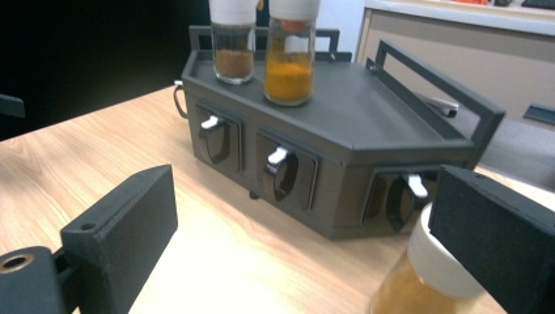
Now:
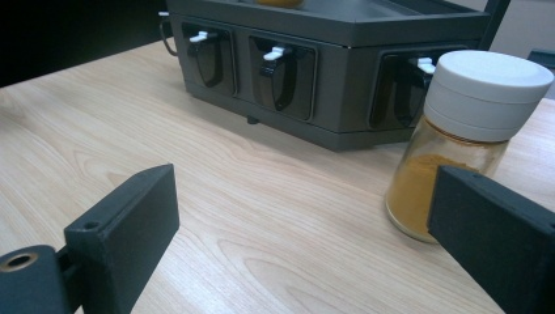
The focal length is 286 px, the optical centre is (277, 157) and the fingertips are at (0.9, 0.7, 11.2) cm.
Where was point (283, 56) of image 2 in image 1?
[286, 158]
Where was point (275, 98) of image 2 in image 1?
[276, 188]
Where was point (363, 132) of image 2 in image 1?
[356, 228]
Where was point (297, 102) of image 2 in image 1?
[297, 194]
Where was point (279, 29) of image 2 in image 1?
[284, 133]
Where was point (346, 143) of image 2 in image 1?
[340, 235]
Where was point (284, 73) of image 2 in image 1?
[286, 168]
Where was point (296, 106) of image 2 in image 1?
[295, 197]
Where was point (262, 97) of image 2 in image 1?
[264, 186]
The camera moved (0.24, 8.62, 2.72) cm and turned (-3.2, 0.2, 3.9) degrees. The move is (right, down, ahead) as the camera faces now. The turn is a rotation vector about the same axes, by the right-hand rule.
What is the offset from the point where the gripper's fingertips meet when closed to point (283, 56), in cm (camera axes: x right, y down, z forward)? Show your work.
In image 1: (286, 158)
Lens distortion: small
Corrected for the turn = (286, 158) rotated by (3.2, -0.2, -3.9) degrees = (285, 141)
Parallax in y = 141 - 56 = 85 px
Pixels from centre = 141 - 157 = -16 px
Depth = (focal length × move down - pixels from centre × move ahead) / parallax = (286 × 8.62 - (-16) × 2.72) / 85 = (2465.32 - (-43.52)) / 85 = 2508.84 / 85 = 29.5 cm
Right of the camera = (x - centre x) × depth / focal length = (283 - 277) × 29.5 / 286 = 0.6 cm
Down from the camera = (y - centre y) × depth / focal length = (56 - 157) × 29.5 / 286 = -10.4 cm
From the fingertips = (right, down, depth) - fingertips = (0.6, -10.4, 29.5) - (0.9, 0.7, 11.2) = (-0.3, -11.1, 18.3) cm
Between the fingers? no
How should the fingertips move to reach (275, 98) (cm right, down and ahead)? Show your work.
In image 1: (276, 188)
Lens distortion: small
Corrected for the turn = (276, 188) rotated by (3.2, -0.2, -3.9) degrees = (277, 172)
Parallax in y = 172 - 98 = 74 px
Pixels from centre = 172 - 157 = 15 px
Depth = (focal length × move down - pixels from centre × move ahead) / parallax = (286 × 8.62 - 15 × 2.72) / 74 = (2465.32 - 40.8) / 74 = 2424.52 / 74 = 32.8 cm
Right of the camera = (x - centre x) × depth / focal length = (275 - 277) × 32.8 / 286 = -0.2 cm
Down from the camera = (y - centre y) × depth / focal length = (98 - 157) × 32.8 / 286 = -6.8 cm
From the fingertips = (right, down, depth) - fingertips = (-0.2, -6.8, 32.8) - (0.9, 0.7, 11.2) = (-1.1, -7.5, 21.6) cm
Between the fingers? no
